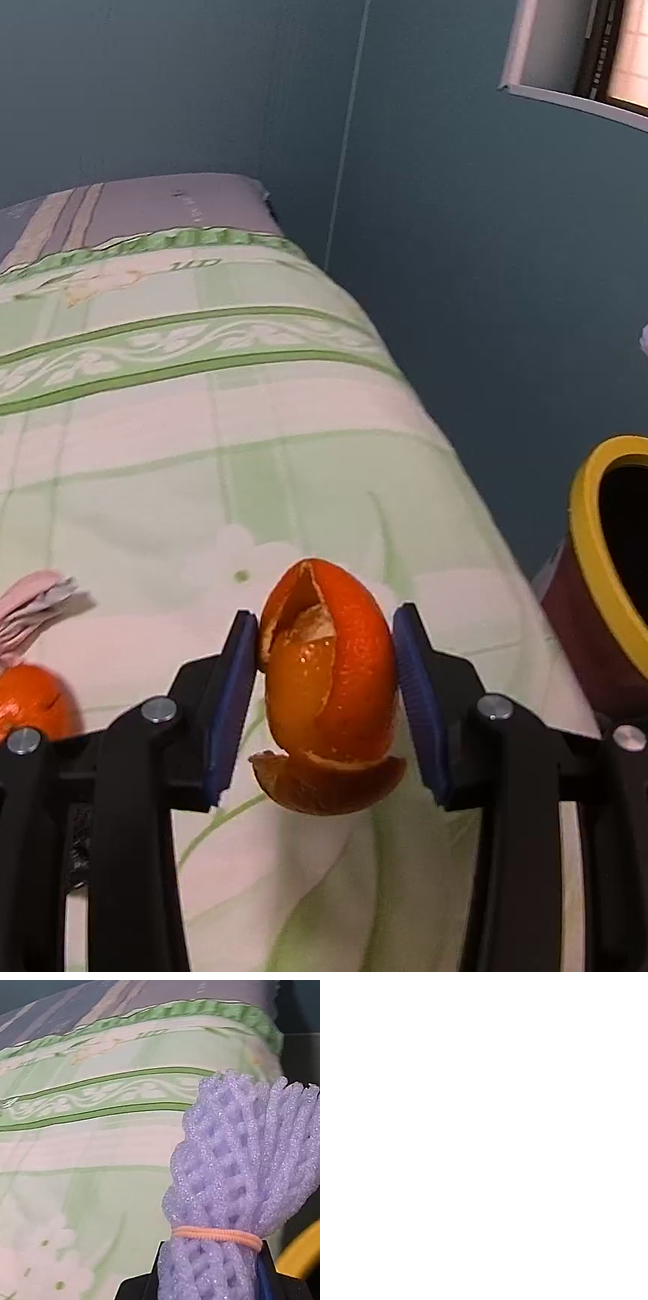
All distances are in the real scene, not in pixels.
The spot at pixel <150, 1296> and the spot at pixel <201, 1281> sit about 1.5 cm from each other.
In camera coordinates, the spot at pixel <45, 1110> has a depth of 54.8 cm.
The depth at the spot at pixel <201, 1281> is 8.4 cm.
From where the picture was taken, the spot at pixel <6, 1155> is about 50.1 cm away.
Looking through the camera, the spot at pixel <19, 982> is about 169.2 cm away.
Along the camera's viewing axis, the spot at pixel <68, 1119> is 49.3 cm out.
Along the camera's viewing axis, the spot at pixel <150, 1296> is 8.6 cm out.
